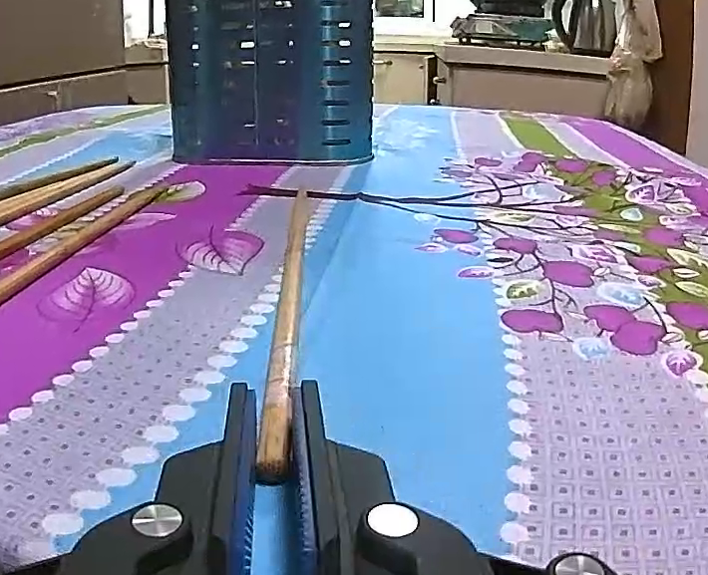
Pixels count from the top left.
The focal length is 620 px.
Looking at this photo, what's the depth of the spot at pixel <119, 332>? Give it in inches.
Roughly 7.0 in.
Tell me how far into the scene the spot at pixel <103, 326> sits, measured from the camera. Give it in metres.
Roughly 0.180 m.
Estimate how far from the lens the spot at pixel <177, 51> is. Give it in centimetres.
Roughly 39.9 cm.
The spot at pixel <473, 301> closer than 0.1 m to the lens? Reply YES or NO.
NO.
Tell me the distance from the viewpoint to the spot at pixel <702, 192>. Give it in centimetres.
Roughly 35.6 cm.
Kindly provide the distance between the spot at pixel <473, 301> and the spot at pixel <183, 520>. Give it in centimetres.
Roughly 14.1 cm.
